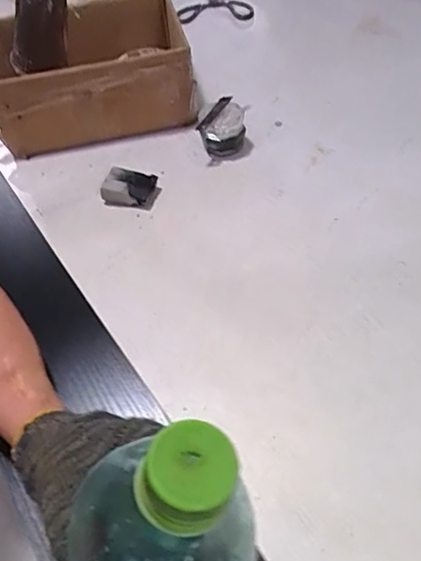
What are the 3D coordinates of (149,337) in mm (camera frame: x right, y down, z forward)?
(-69, 65, 589)

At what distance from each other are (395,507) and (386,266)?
11.70 inches

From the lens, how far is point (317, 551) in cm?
42.2

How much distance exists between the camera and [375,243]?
26.55 inches

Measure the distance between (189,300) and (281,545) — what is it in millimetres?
301

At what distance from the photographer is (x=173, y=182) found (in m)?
0.824

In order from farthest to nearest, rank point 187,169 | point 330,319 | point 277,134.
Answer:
point 277,134
point 187,169
point 330,319

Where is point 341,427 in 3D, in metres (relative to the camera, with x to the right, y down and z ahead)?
(0.125, 0.139, 0.491)

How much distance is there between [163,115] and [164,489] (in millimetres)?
817

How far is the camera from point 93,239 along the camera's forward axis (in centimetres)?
73.7

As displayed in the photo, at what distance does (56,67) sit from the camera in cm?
85.5

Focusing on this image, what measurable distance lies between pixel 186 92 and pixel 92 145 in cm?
18.3

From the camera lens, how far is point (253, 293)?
2.071 ft

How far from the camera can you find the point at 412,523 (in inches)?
17.15

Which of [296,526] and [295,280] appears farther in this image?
[295,280]

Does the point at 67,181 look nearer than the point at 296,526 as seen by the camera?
No

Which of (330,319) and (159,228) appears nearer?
(330,319)

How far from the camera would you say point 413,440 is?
47.8 cm

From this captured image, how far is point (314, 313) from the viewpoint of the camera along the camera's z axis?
58.2 centimetres

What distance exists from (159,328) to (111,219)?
0.242 metres

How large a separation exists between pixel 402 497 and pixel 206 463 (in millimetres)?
360

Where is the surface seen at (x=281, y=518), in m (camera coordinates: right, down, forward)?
(0.060, 0.201, 0.436)

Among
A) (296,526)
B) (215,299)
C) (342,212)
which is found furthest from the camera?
(342,212)
